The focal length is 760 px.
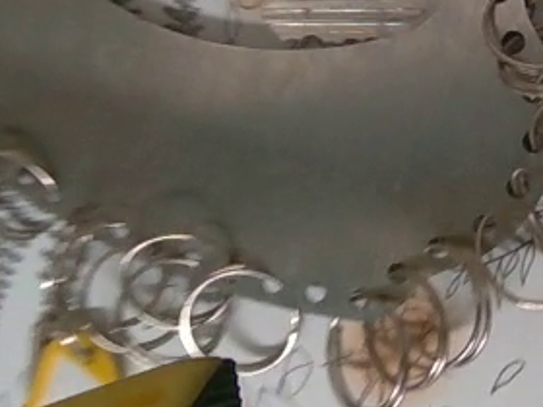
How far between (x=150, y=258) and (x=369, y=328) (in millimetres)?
53

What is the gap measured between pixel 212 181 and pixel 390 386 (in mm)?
57

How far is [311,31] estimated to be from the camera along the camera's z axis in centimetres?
15.4

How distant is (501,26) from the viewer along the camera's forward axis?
13.5cm

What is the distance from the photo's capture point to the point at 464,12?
13.8 cm

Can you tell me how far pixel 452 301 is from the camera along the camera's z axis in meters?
0.147

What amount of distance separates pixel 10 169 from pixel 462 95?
0.367 feet

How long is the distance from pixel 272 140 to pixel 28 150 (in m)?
0.064

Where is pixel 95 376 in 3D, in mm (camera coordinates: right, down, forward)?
(-38, 38, 186)

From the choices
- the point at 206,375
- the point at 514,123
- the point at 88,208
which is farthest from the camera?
the point at 88,208

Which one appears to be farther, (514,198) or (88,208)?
(88,208)

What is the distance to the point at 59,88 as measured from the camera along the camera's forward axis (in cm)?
18.4

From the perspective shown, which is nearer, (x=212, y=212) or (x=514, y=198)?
(x=514, y=198)

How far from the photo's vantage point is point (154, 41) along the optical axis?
0.551 ft

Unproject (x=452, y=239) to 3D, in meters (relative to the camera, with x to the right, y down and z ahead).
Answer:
(0.035, 0.007, 0.143)

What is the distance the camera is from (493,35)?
0.443 ft

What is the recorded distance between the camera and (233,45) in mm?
164

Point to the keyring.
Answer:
(233, 101)
